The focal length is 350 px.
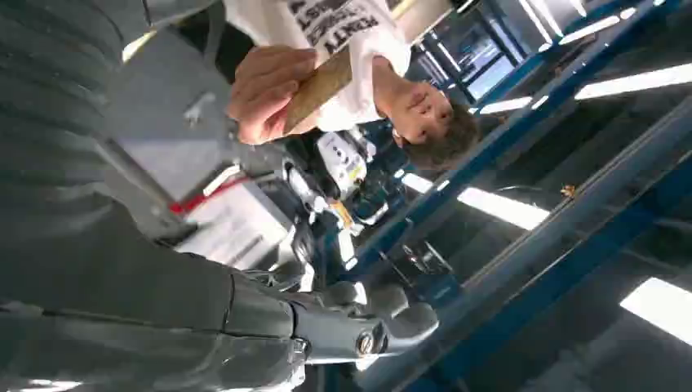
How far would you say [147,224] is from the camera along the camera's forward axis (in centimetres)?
133.2
